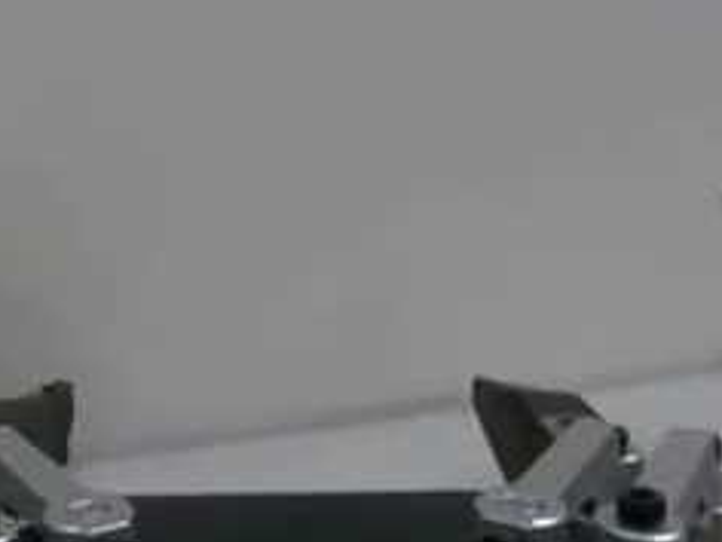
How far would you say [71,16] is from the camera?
66.5 centimetres

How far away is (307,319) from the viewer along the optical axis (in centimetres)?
72.5

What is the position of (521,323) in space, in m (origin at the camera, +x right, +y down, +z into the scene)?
(0.108, 0.034, 0.728)

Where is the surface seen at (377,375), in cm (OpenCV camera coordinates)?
(0.9, 7.2, 73.6)

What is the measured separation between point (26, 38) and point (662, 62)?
431mm

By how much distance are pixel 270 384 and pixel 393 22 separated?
0.885ft

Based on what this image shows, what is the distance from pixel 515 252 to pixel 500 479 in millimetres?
167

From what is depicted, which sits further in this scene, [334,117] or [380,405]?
[380,405]

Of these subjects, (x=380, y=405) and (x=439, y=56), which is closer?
(x=439, y=56)

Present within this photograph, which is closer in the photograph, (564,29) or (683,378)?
(564,29)

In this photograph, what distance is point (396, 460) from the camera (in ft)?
2.193

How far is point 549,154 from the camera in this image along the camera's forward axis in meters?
0.697

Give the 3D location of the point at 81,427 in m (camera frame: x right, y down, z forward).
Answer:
(-0.209, 0.116, 0.742)

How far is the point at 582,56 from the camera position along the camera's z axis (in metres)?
0.681

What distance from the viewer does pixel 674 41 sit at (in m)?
0.679

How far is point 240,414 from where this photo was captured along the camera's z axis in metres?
0.741

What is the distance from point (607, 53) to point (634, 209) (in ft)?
0.352

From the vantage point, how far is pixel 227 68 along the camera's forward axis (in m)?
0.677

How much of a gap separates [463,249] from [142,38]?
0.266m

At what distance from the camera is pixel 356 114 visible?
68.7cm

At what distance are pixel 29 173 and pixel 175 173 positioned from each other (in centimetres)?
10.7
